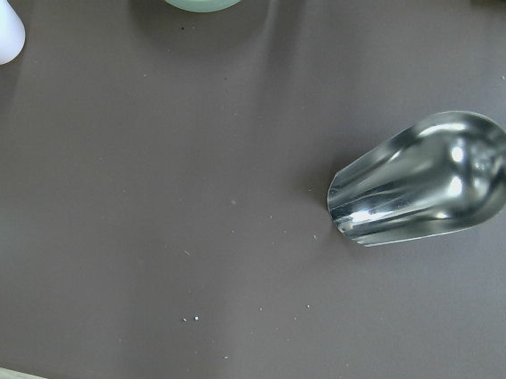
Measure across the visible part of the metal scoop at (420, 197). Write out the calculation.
Real size ≈ 9.4 cm
Edges: (409, 127), (427, 236)
Size in pixels = √((427 − 409)² + (236 − 127)²) = 110 px
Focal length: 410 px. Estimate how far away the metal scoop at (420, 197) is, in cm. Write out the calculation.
Distance = focal length × real size ÷ size in pixels = 410 × 9.4 ÷ 110 = 35.0 cm
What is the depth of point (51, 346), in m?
0.38
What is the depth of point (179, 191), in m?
0.39
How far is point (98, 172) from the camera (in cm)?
39.2
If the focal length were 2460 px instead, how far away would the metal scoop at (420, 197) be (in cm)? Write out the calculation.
Distance = focal length × real size ÷ size in pixels = 2460 × 9.4 ÷ 110 = 210.2 cm
